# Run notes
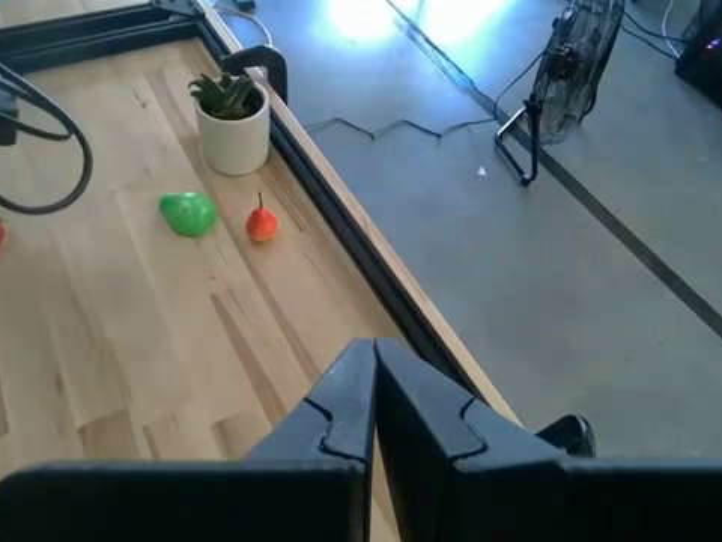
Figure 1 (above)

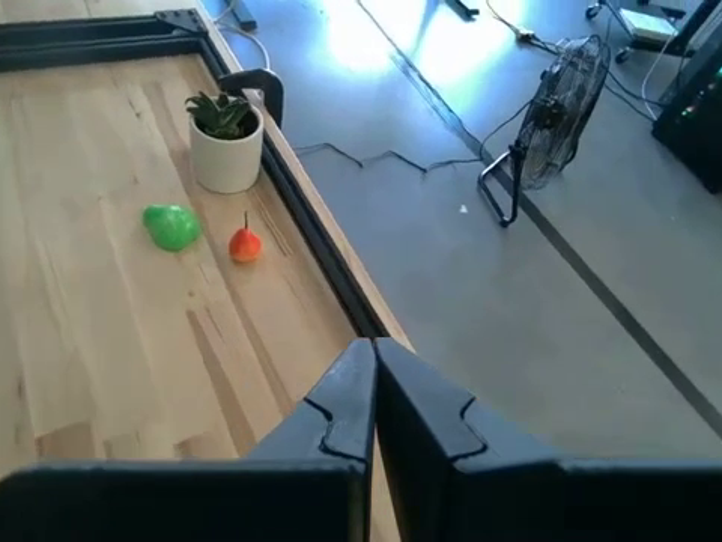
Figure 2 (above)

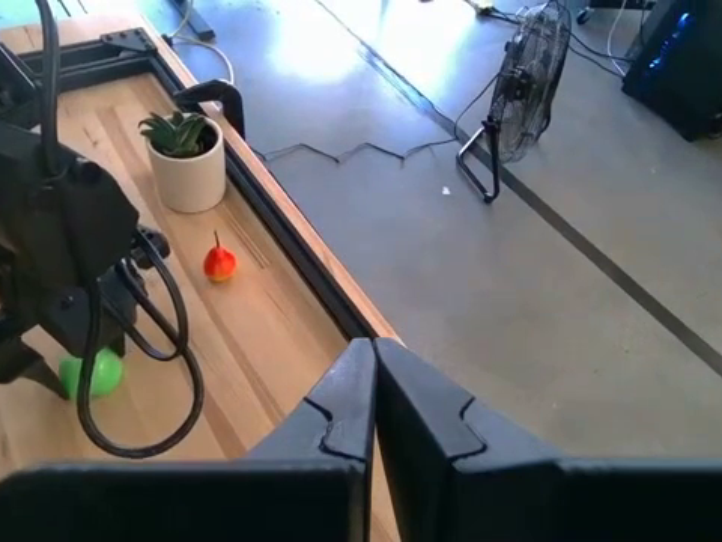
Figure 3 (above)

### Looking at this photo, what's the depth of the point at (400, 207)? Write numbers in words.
one hundred eighty-two centimetres

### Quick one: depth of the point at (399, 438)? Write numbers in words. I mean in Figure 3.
eight centimetres

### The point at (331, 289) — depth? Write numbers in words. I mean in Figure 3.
forty-seven centimetres

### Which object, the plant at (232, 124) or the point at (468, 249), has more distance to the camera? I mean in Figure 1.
the point at (468, 249)

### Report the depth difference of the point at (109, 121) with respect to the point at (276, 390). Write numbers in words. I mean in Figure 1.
fifteen centimetres

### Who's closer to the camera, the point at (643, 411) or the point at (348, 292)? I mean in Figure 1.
the point at (348, 292)

